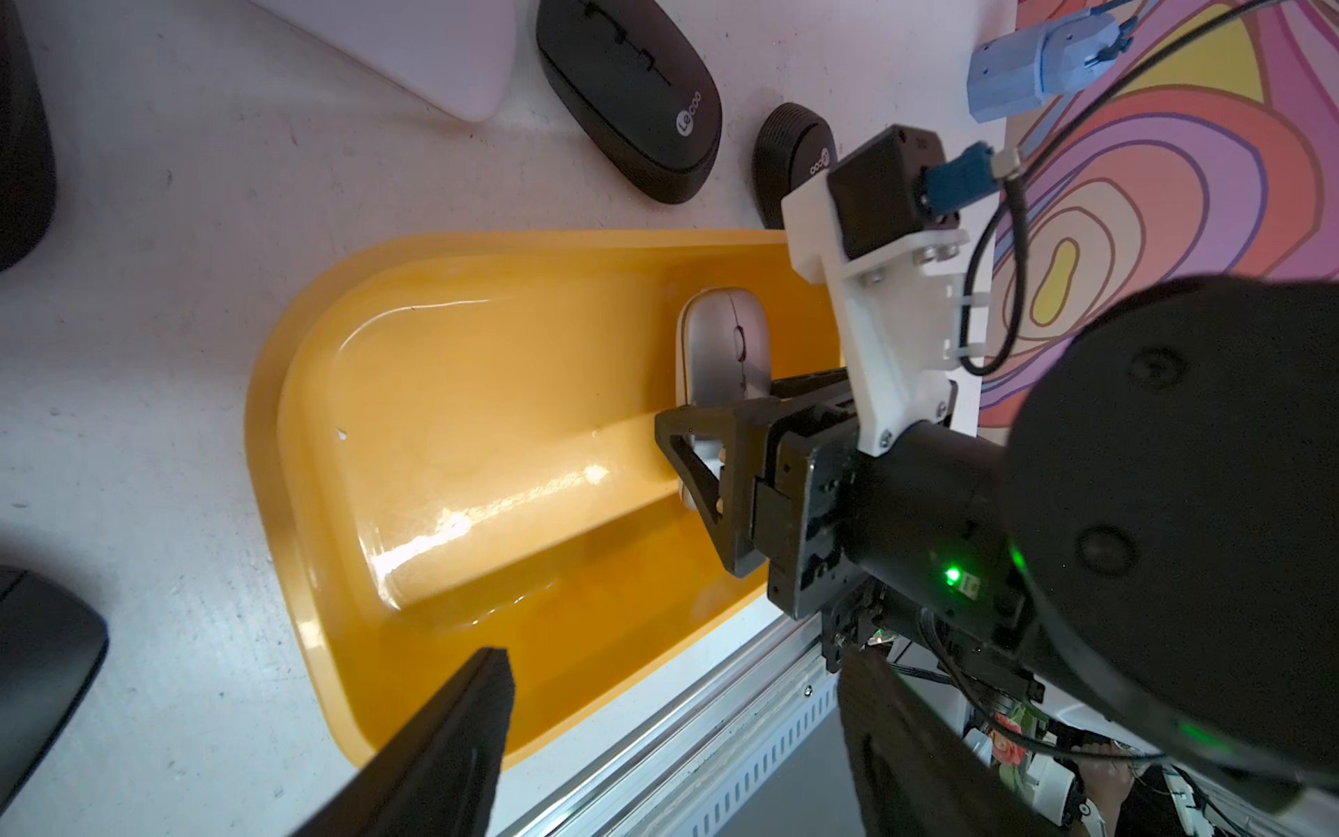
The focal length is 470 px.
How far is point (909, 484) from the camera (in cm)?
15.3
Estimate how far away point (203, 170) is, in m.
0.138
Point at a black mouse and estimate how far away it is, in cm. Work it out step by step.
Pixel: (625, 71)
Edge pixels: (581, 126), (688, 42)
Apparent size = √((688 − 581)² + (126 − 42)²) = 136 px
True size ≈ 5.8 cm
Distance from the camera = focal length × true size / apparent size = 470 × 5.8 / 136 = 20.0 cm
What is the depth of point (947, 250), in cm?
14.9
